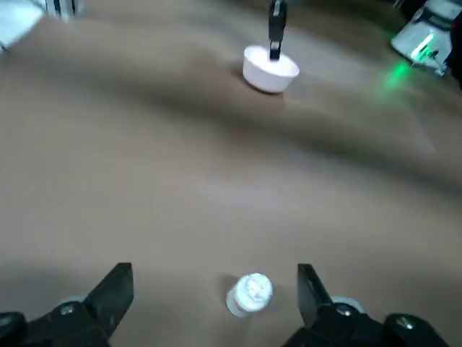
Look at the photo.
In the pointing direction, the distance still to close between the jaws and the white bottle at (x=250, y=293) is 0.11m.
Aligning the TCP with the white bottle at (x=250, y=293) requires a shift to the right.
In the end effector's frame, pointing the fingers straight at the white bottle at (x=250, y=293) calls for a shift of 0.02m to the right and 0.08m down.
